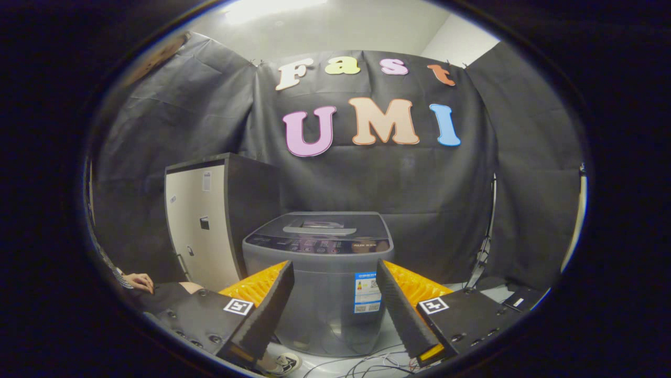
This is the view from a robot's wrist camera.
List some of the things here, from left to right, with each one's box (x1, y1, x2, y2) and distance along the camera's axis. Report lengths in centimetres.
black curtain: [241, 50, 496, 282]; 75.7 cm
gray washing machine: [243, 212, 394, 357]; 34.1 cm
colorful wall letter: [283, 106, 336, 157]; 83.6 cm
colorful wall letter: [348, 98, 419, 145]; 73.5 cm
colorful wall letter: [429, 104, 461, 146]; 71.8 cm

